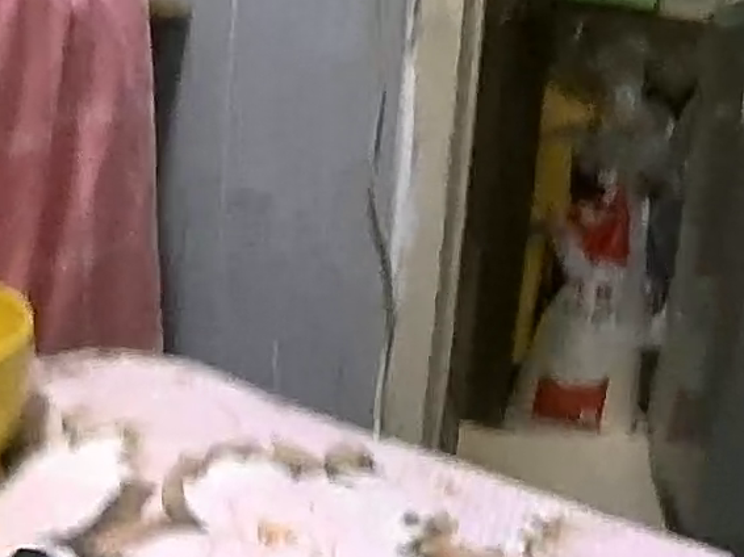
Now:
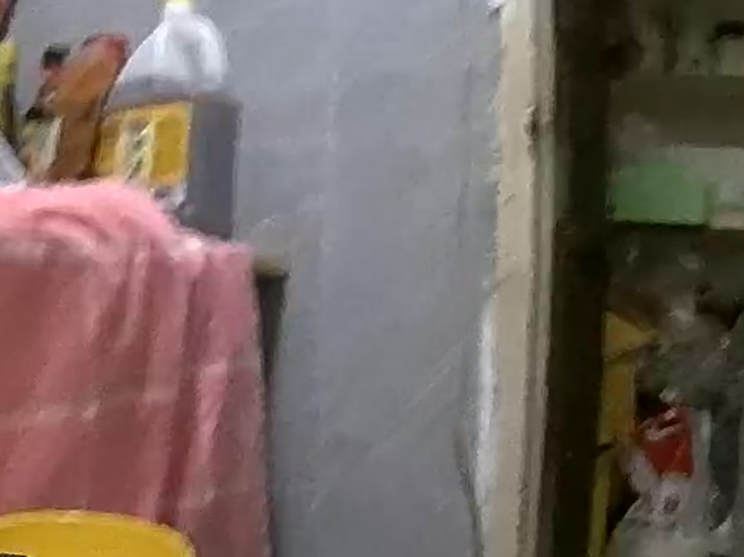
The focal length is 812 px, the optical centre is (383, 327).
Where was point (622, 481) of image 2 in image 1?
[553, 263]
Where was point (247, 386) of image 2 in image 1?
[137, 134]
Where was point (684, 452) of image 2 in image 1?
[620, 239]
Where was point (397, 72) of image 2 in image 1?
out of view
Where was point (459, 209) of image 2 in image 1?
out of view
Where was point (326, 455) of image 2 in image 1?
[228, 214]
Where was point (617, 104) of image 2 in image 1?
out of view
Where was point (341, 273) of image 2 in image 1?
[249, 15]
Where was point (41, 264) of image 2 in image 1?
out of view
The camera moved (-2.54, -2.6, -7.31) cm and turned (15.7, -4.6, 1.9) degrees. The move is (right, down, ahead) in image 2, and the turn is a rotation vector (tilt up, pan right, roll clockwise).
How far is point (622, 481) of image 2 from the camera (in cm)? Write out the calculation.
Match in image 1: (553, 263)
Lens distortion: too large to triangulate
Estimated depth: about 160.9 cm
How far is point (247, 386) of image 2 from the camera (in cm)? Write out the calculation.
Match in image 1: (137, 134)
Lens distortion: too large to triangulate
Estimated depth: about 71.2 cm
